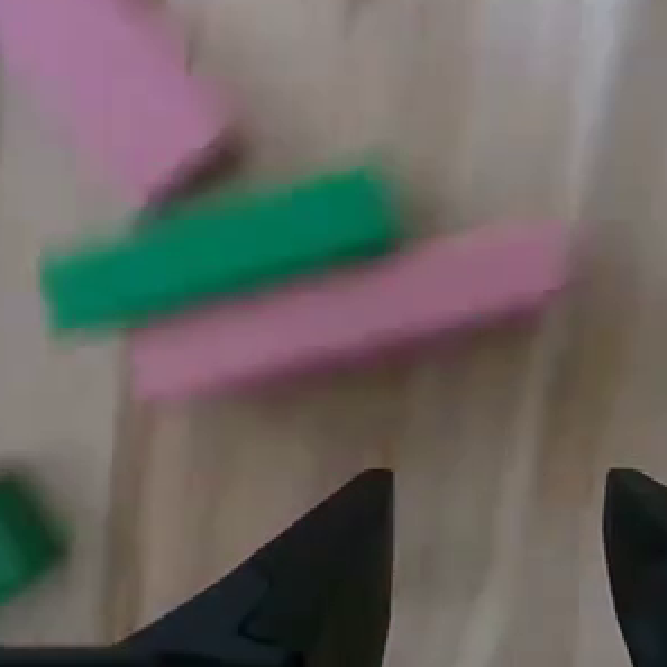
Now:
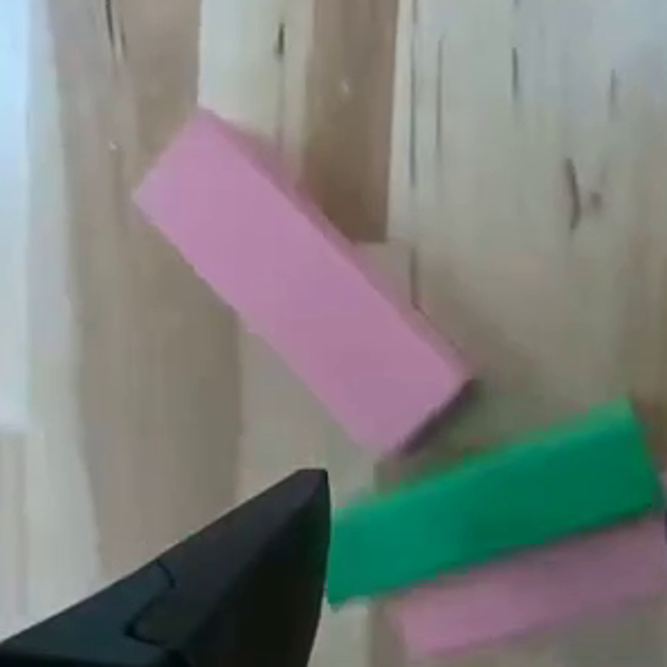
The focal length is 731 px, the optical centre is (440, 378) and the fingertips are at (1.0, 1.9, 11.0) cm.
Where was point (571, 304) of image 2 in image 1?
[348, 73]
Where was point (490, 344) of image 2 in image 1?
[265, 103]
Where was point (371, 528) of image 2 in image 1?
[122, 269]
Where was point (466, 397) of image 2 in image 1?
[231, 150]
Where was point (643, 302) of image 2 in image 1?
[419, 77]
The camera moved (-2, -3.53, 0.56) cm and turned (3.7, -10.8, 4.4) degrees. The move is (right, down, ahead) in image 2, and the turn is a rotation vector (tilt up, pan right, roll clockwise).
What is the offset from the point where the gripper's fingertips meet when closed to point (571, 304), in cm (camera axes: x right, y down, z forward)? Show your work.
Same point in image 1: (348, 73)
Lens distortion: small
Corrected for the turn = (348, 73) rotated by (-3.7, 10.8, -4.4) degrees = (466, 132)
Shift in y = 132 - 304 = -172 px
Pixels from centre = 132 - 378 = -246 px
Depth = (focal length * move down - pixels from centre * move ahead) / shift = (731 * (-3.53) - (-246) * 0.56) / (-172) = (-2580.43 - (-137.76)) / (-172) = -2442.67 / (-172) = 14.2 cm
Right of the camera = (x - centre x) * depth / focal length = (571 - 440) * 14.2 / 731 = 2.5 cm
Down from the camera = (y - centre y) * depth / focal length = (304 - 378) * 14.2 / 731 = -1.4 cm
Offset = (right, down, depth) - fingertips = (2.5, -1.4, 14.2) - (1.0, 1.9, 11.0) = (1.5, -3.3, 3.2) cm
If I closed now, would that point be between the fingertips? no
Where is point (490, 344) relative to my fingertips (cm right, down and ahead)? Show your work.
Same point in image 1: (265, 103)
Lens distortion: small
Corrected for the turn = (265, 103) rotated by (-3.7, 10.8, -4.4) degrees = (390, 171)
Shift in y = 171 - 344 = -173 px
Pixels from centre = 171 - 378 = -207 px
Depth = (focal length * move down - pixels from centre * move ahead) / shift = (731 * (-3.53) - (-207) * 0.56) / (-173) = (-2580.43 - (-115.92)) / (-173) = -2464.51 / (-173) = 14.2 cm
Right of the camera = (x - centre x) * depth / focal length = (490 - 440) * 14.2 / 731 = 1.0 cm
Down from the camera = (y - centre y) * depth / focal length = (344 - 378) * 14.2 / 731 = -0.7 cm
Offset = (right, down, depth) - fingertips = (1.0, -0.7, 14.2) - (1.0, 1.9, 11.0) = (0.0, -2.6, 3.2) cm
If I closed now, would that point be between the fingertips? no
